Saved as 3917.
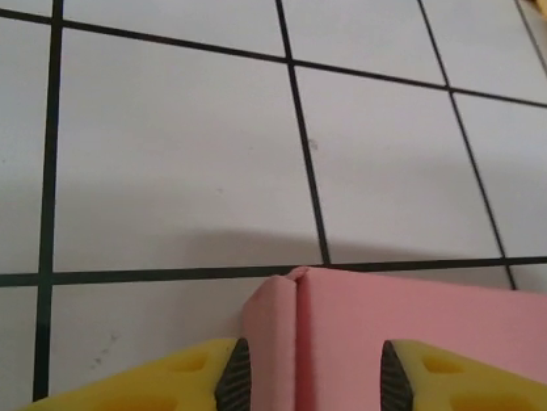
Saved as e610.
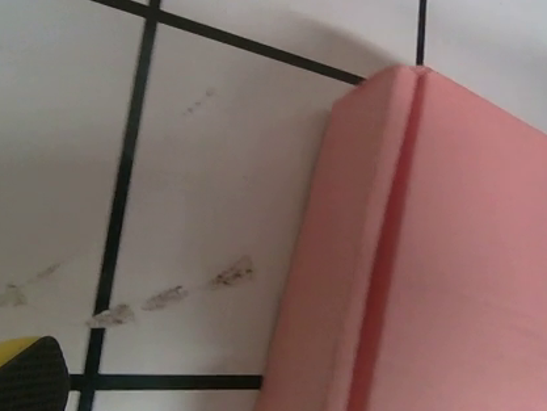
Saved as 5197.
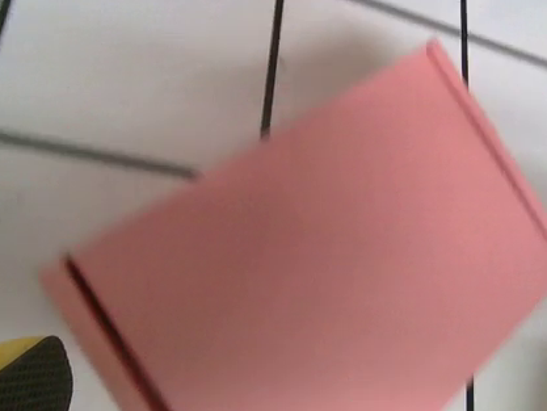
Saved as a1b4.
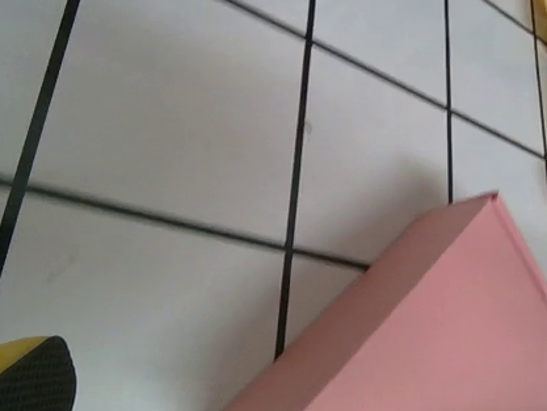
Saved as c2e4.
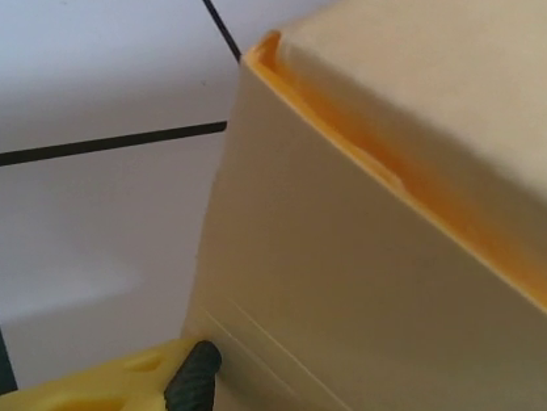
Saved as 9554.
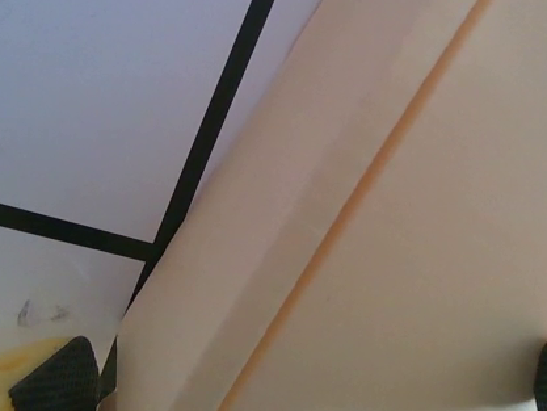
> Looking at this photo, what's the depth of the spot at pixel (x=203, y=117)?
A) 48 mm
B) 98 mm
B)
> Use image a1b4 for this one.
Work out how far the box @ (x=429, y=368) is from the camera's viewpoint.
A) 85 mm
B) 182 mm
B)
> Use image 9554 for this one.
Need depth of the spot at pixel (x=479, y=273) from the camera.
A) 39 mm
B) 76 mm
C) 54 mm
B)
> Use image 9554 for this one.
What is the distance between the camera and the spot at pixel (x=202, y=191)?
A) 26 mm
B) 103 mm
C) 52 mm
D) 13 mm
B)
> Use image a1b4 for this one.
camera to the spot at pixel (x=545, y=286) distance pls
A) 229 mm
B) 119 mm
A)
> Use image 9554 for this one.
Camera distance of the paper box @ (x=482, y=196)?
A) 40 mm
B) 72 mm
B)
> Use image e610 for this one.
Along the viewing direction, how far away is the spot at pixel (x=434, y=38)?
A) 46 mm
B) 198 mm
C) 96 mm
B)
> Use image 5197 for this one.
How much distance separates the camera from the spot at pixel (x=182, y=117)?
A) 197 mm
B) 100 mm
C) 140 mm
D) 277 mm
A)
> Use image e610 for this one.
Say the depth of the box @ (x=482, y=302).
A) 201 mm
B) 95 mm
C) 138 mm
C)
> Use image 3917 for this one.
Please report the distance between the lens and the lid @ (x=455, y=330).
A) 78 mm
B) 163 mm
B)
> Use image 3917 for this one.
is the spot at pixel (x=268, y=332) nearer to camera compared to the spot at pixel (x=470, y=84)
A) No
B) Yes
B)
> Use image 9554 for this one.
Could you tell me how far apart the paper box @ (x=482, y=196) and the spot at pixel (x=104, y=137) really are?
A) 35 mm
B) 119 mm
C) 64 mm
C)
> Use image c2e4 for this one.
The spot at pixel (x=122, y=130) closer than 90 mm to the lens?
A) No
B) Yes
A)
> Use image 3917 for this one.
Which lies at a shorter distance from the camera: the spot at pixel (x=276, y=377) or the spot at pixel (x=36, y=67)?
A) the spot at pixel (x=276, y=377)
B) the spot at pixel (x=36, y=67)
A)
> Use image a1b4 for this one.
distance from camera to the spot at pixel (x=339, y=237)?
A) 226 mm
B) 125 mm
A)
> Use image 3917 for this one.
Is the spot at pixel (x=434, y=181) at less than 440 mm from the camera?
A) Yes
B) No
A)
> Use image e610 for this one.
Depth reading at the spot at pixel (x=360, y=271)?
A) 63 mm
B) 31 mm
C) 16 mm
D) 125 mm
D)
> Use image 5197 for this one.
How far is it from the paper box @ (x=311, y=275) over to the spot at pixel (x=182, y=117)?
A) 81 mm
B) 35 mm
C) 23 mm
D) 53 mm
A)
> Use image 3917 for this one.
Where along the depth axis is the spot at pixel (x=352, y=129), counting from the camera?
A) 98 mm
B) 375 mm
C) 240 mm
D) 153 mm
C)
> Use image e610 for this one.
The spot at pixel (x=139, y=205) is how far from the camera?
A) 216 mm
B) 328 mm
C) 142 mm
C)
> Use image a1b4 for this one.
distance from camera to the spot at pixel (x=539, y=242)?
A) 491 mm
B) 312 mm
B)
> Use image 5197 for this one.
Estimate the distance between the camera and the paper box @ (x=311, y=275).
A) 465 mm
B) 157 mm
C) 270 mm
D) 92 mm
B)
